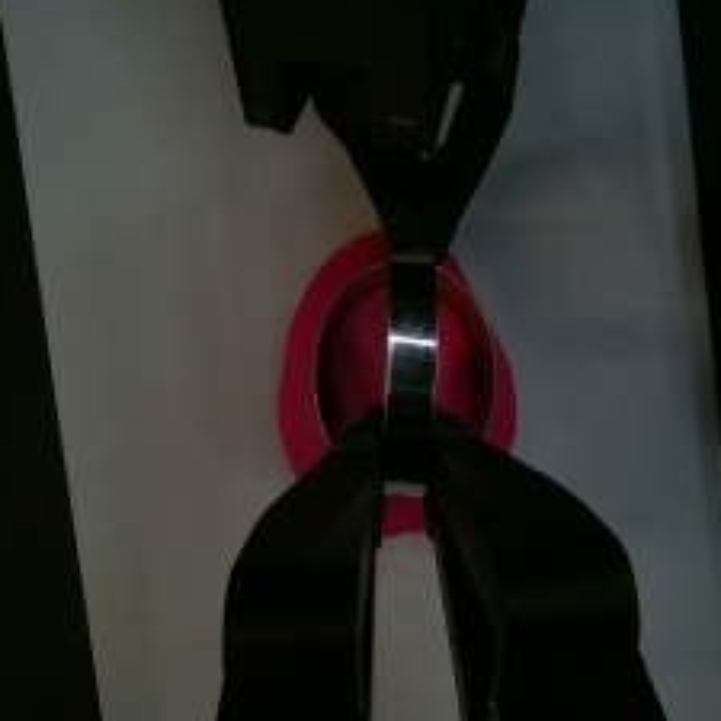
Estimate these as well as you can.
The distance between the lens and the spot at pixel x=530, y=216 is 19.4 centimeters.
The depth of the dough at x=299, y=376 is 19.2 centimeters.
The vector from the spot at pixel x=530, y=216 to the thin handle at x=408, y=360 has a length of 11.6 centimeters.
